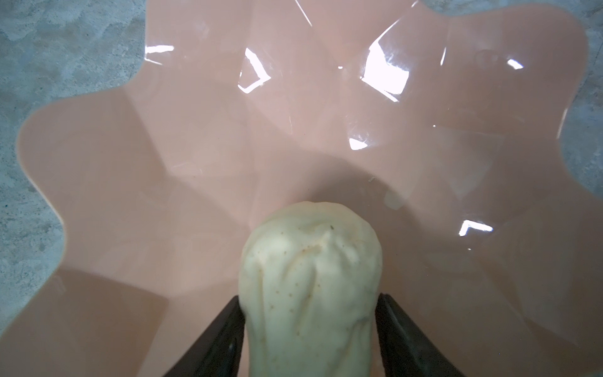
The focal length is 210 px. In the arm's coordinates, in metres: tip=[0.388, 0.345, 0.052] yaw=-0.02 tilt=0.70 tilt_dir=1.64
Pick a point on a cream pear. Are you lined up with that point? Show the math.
Cream pear: pixel (310, 277)
Where the gripper would land if lowered straight down: (307, 306)
Offset right in the image: about 0.004 m
Offset up in the image: about 0.016 m
Image right, in the arm's axes = (cos(yaw), sin(yaw)) = (cos(-0.02), sin(-0.02)) = (1.000, -0.020)
Image up, in the arm's axes = (-sin(yaw), cos(yaw)) = (0.020, 1.000)
Move = offset right * image right + offset up * image up = 0.004 * (1.000, -0.020) + 0.016 * (0.020, 1.000) = (0.004, 0.016) m
Goal = tip + move = (0.388, 0.345) + (0.004, 0.016) = (0.392, 0.361) m
Distance to move = sqrt(0.004^2 + 0.016^2) = 0.016 m
Lined up (within 0.02 m)? 0.016 < 0.02, so yes
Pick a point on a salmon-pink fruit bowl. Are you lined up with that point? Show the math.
Salmon-pink fruit bowl: pixel (195, 163)
Where the gripper would land if lowered straight down: (307, 306)
Offset right in the image: about -0.072 m
Offset up in the image: about 0.072 m
Image right, in the arm's axes = (cos(yaw), sin(yaw)) = (cos(-0.02), sin(-0.02)) = (1.000, -0.020)
Image up, in the arm's axes = (-sin(yaw), cos(yaw)) = (0.020, 1.000)
Move = offset right * image right + offset up * image up = -0.072 * (1.000, -0.020) + 0.072 * (0.020, 1.000) = (-0.071, 0.073) m
Goal = tip + move = (0.388, 0.345) + (-0.071, 0.073) = (0.317, 0.418) m
Distance to move = sqrt((-0.071)^2 + 0.073^2) = 0.102 m
Lined up (within 0.02 m)? 0.102 >= 0.02, so no
